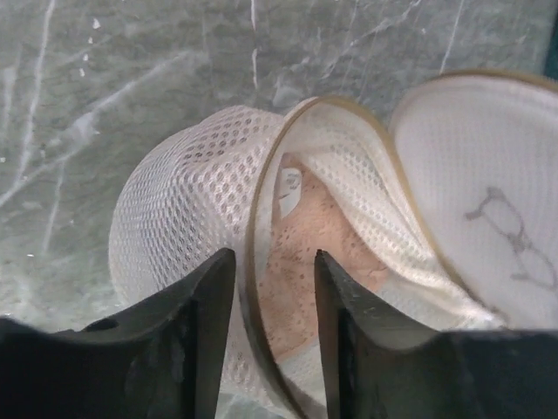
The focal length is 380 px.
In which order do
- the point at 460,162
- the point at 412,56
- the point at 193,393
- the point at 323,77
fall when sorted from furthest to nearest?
1. the point at 412,56
2. the point at 323,77
3. the point at 460,162
4. the point at 193,393

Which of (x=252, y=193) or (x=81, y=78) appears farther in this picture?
(x=81, y=78)

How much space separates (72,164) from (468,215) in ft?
0.739

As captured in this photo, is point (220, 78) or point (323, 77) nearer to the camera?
point (220, 78)

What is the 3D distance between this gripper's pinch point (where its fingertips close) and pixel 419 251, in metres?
0.101

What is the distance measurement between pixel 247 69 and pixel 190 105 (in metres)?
0.049

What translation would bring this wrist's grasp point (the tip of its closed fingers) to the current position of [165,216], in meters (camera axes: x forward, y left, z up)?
(0.009, 0.045, 0.015)

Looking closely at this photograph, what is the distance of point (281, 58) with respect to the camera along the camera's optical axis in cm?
27.7

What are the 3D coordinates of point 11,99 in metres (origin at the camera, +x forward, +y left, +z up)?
(0.214, 0.150, 0.062)

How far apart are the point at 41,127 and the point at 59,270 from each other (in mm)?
87

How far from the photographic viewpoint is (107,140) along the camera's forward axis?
0.779 feet

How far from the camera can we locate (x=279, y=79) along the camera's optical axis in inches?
10.98

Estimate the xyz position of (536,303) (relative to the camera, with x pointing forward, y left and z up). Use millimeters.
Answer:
(168, -118, -43)

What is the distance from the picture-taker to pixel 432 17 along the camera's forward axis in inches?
13.00

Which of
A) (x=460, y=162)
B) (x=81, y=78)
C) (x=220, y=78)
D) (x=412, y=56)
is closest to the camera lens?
(x=460, y=162)

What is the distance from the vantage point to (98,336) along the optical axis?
0.066 meters

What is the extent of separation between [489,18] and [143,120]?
0.341 meters

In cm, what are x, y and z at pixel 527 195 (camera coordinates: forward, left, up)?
(14.2, -9.6, 0.5)

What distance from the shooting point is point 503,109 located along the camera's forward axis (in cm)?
12.6

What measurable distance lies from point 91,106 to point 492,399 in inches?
9.95

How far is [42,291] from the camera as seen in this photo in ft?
0.767

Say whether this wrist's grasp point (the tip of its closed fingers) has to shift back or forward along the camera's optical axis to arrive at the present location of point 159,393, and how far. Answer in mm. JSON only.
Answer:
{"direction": "back", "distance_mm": 84}

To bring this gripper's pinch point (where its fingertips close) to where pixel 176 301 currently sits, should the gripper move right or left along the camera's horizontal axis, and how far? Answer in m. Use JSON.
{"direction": "left", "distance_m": 0.022}

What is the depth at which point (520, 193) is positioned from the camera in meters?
0.144

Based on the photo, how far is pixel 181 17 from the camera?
245 mm

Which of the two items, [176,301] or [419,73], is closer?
[176,301]
